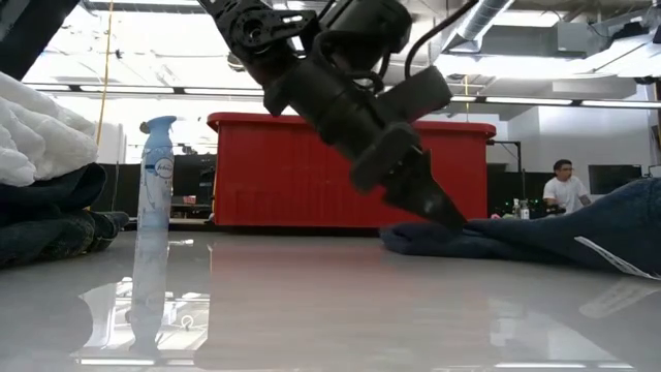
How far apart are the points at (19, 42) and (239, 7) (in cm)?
26.0
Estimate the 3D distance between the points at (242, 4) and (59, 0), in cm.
23.2
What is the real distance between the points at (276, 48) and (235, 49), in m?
0.037
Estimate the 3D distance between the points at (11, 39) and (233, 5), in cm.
25.5
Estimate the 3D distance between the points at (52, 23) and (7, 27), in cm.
4.2
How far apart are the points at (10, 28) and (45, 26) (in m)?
0.033
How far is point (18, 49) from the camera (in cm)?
36.9
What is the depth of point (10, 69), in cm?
37.5
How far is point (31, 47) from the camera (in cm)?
37.9
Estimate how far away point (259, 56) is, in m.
0.311
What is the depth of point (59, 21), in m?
0.388
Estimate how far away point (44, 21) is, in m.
0.376
